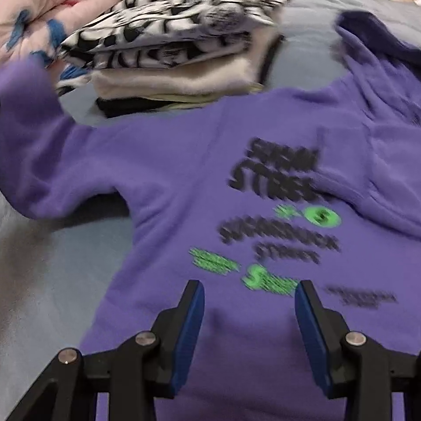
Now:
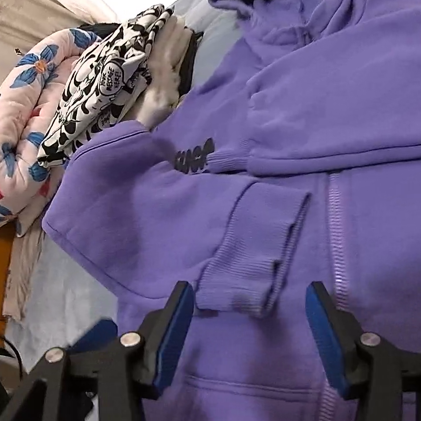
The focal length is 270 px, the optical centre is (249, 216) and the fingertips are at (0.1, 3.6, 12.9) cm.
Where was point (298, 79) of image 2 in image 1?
[418, 153]
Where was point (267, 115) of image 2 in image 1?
[388, 168]
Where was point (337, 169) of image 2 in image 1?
out of view
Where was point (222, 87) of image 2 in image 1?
[324, 107]
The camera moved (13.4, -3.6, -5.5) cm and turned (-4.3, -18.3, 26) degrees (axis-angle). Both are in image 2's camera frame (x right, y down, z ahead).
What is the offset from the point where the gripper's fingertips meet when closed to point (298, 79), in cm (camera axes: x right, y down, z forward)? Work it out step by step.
Same point in image 1: (418, 153)
Lens distortion: too large to triangulate
Depth by eye ≈ 21.1 cm
Right of the camera ≈ 4.3 cm
Down from the camera ≈ -12.0 cm
Offset = (right, down, depth) − fingertips = (4.3, -12.0, 21.1) − (0.1, 3.6, 12.9) = (4.2, -15.6, 8.2) cm
Between the fingers? no
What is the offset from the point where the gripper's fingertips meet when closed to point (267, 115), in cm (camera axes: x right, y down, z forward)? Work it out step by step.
Same point in image 1: (388, 168)
Lens distortion: too large to triangulate
Depth by eye ≈ 21.8 cm
Right of the camera ≈ 1.5 cm
Down from the camera ≈ -8.6 cm
Offset = (right, down, depth) − fingertips = (1.5, -8.6, 21.8) − (0.1, 3.6, 12.9) = (1.4, -12.2, 8.9) cm
Between the fingers? no
